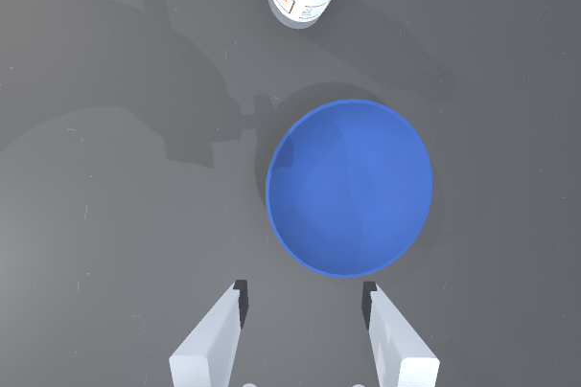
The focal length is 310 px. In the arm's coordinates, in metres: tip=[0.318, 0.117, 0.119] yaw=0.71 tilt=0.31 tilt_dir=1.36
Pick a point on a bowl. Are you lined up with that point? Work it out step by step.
Bowl: at (348, 188)
Spot straight below the gripper: (267, 232)
Gap right in the picture ≈ 0.080 m
Gap up in the picture ≈ 0.043 m
Picture right, in the arm's axes = (cos(yaw), sin(yaw)) = (cos(0.71), sin(0.71)) = (0.758, 0.652)
Picture up, in the arm's axes = (-sin(yaw), cos(yaw)) = (-0.652, 0.758)
Move = gap right × picture right + gap up × picture up = 0.080 × (0.758, 0.652) + 0.043 × (-0.652, 0.758) = (0.033, 0.085) m
Goal = tip + move = (0.318, 0.117) + (0.033, 0.085) = (0.351, 0.202) m
Length of the move = √(0.033² + 0.085²) = 0.091 m
Lined up (within 0.02 m)? 0.091 ≥ 0.02, so no
